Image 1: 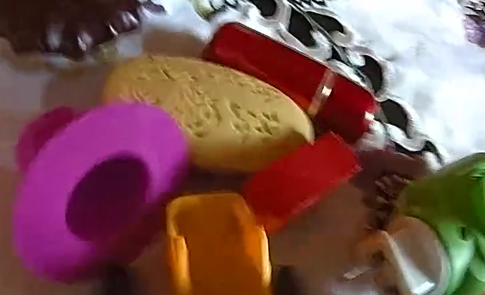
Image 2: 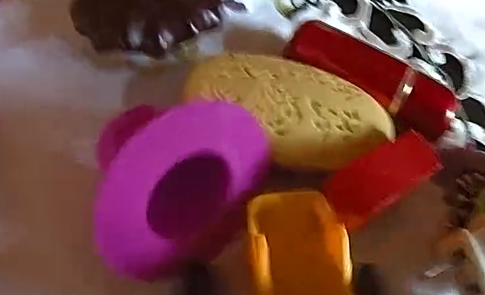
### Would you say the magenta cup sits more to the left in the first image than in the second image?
Yes

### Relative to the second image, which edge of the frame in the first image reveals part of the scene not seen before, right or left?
Right

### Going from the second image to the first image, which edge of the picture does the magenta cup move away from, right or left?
Right

